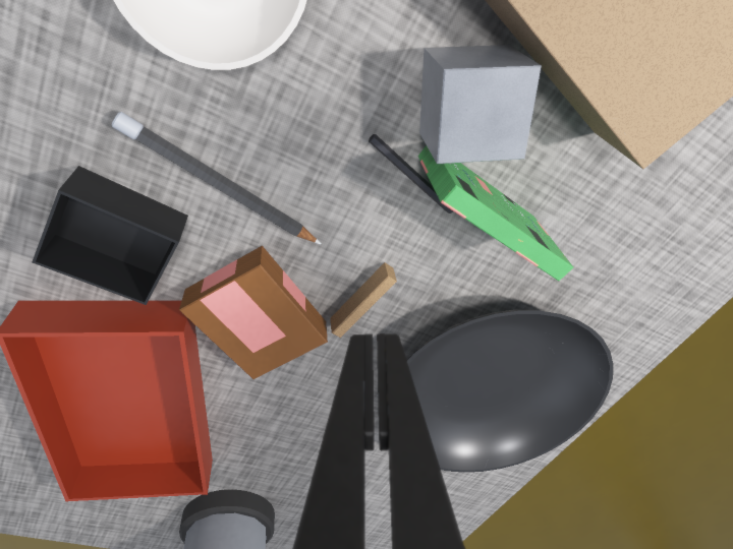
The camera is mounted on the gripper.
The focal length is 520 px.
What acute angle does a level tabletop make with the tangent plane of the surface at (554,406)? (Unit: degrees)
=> 36
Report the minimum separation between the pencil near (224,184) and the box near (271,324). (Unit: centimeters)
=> 2
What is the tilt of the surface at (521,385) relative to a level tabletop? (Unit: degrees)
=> 0
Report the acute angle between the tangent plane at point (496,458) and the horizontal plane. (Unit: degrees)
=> 52
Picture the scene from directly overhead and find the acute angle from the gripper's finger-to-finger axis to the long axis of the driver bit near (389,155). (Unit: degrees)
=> 45
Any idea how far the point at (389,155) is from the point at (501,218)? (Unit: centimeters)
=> 8
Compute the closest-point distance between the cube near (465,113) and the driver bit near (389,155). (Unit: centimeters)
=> 2
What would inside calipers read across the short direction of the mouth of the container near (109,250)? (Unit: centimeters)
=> 5
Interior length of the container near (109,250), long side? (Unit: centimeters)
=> 6
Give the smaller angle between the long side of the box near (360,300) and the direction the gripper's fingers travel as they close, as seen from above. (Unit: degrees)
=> 49
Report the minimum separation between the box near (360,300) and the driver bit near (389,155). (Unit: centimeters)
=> 6
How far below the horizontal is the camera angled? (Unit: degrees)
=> 54
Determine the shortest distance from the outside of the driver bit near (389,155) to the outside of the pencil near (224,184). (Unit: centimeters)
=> 7
